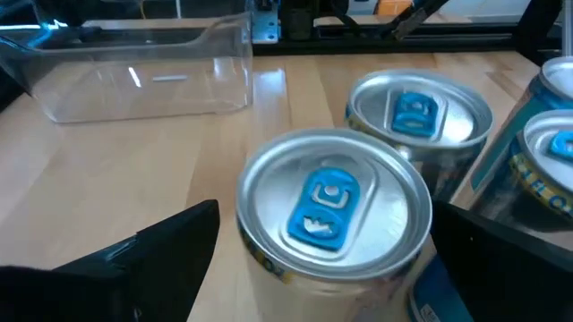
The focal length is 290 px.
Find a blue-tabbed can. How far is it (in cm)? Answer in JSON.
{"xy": [333, 210], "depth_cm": 7.6}
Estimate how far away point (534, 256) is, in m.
0.063
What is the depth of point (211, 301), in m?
0.184
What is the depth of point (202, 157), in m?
0.281
